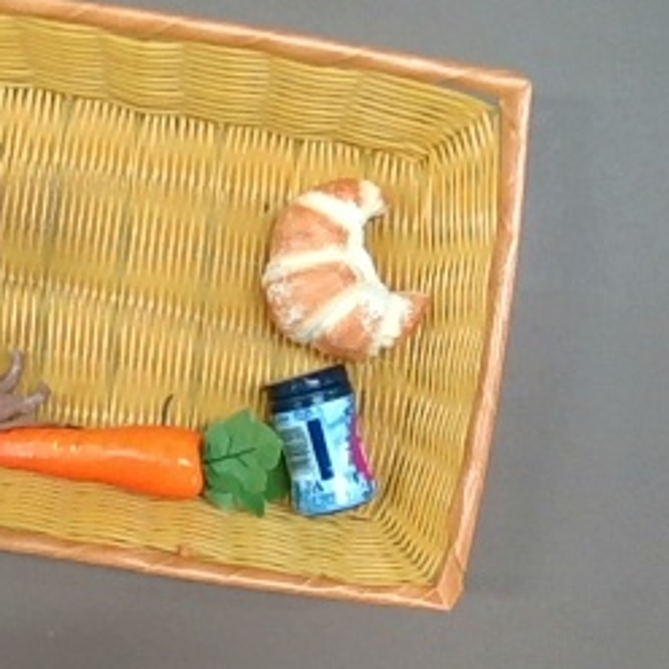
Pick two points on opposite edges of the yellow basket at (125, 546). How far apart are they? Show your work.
Real span ≈ 28.3 cm
Opposite edges: (81, 555), (164, 16)
Apparent span = √((164 − 81)² + (555 − 16)²) = 545 px
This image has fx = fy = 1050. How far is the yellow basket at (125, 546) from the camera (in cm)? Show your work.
Depth = focal length × real span ÷ apparent span = 1050 × 28.3 ÷ 545 = 54.5 cm
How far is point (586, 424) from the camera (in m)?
0.614
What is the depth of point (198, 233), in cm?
60.3
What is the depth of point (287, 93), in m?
0.561
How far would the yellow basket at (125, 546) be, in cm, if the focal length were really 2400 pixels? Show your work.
Depth = focal length × real span ÷ apparent span = 2400 × 28.3 ÷ 545 = 124.6 cm
